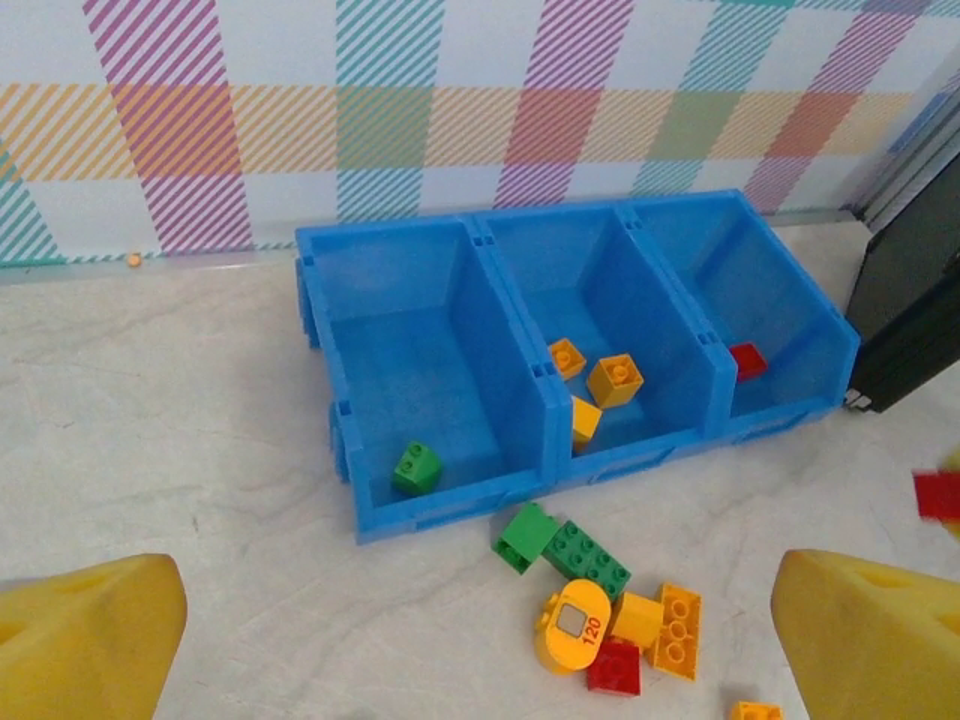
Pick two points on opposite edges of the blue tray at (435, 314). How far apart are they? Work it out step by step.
Physical size ≈ 24.5 cm
Edge pixels: (551, 208), (613, 475)
Size in pixels = √((613 - 551)² + (475 - 208)²) = 274 px
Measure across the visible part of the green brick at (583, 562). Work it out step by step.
Physical size ≈ 6.3 cm
Edge pixels: (555, 537), (619, 594)
Size in pixels = √((619 - 555)² + (594 - 537)²) = 86 px
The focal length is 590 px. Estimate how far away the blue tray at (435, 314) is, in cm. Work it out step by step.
Depth = focal length × physical size / size in pixels = 590 × 24.5 / 274 = 52.8 cm
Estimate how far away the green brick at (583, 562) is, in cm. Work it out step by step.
Depth = focal length × physical size / size in pixels = 590 × 6.3 / 86 = 43.2 cm
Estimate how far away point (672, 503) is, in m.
0.520
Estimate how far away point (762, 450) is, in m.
0.571
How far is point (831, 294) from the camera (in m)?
0.731
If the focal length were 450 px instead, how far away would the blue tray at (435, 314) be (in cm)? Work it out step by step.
Depth = focal length × physical size / size in pixels = 450 × 24.5 / 274 = 40.2 cm
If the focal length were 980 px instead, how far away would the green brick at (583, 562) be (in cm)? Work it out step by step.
Depth = focal length × physical size / size in pixels = 980 × 6.3 / 86 = 71.8 cm
